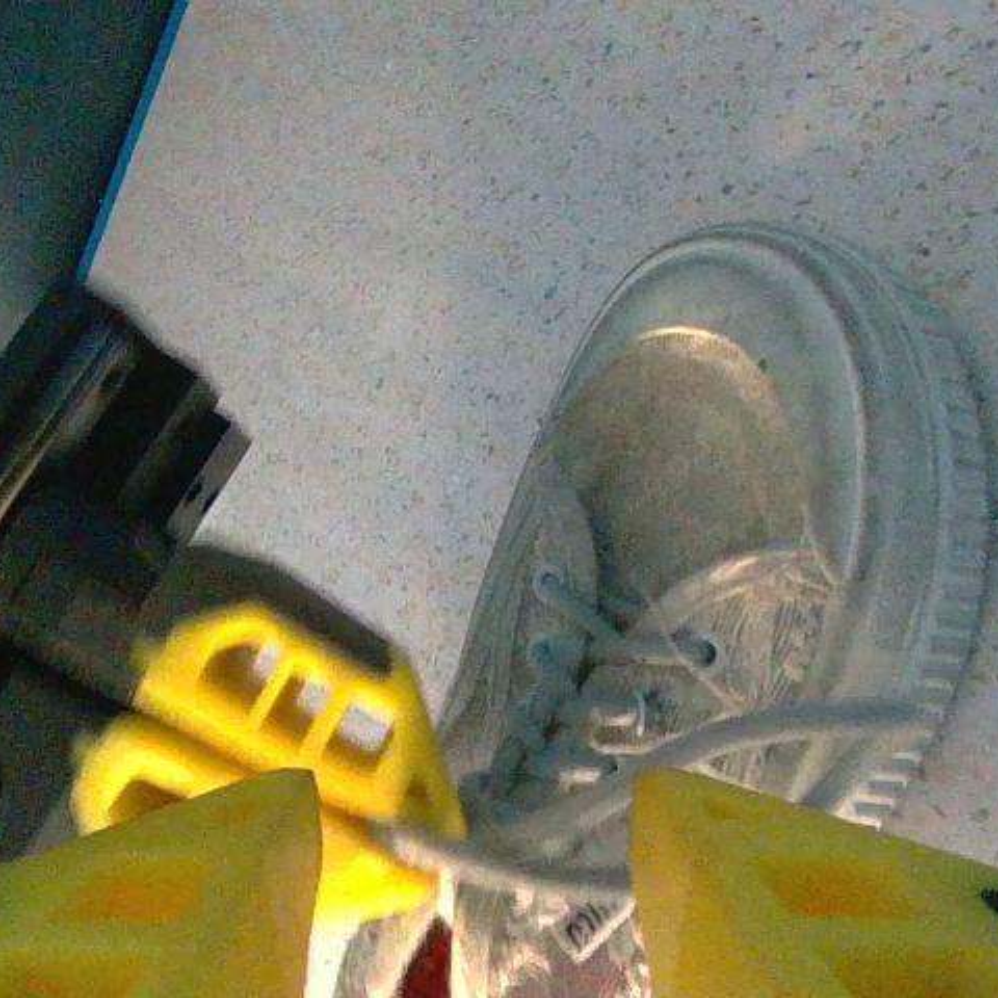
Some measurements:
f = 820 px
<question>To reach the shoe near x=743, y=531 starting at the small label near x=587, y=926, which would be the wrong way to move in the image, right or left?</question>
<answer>left</answer>
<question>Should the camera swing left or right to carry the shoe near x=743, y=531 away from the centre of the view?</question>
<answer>left</answer>
